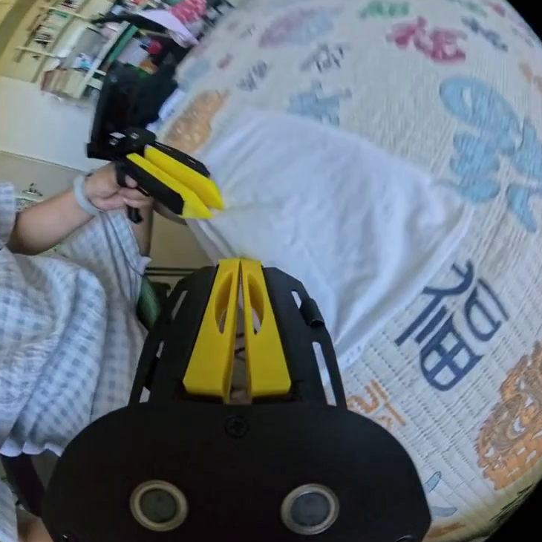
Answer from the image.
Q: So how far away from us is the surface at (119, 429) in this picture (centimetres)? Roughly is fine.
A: 4 centimetres
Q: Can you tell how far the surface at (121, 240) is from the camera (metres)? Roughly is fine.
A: 0.36 metres
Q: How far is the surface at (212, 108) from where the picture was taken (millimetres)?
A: 322 millimetres
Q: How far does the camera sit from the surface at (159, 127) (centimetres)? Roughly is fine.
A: 43 centimetres
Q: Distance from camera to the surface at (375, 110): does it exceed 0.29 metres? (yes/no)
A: No
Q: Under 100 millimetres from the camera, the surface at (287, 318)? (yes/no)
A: Yes
